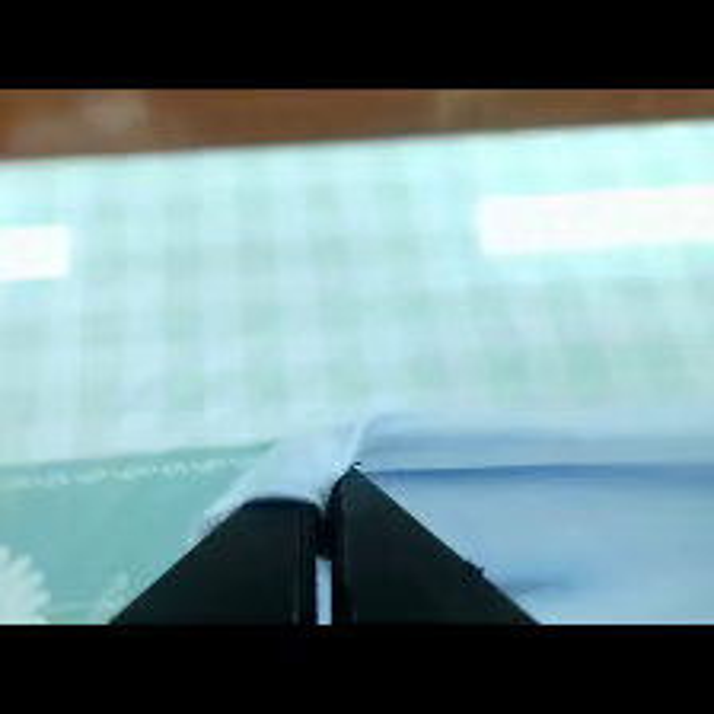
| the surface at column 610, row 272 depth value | 0.80 meters. |
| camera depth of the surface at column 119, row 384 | 0.72 meters. |
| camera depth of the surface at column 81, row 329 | 0.75 meters. |
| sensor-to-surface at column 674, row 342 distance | 0.76 meters. |
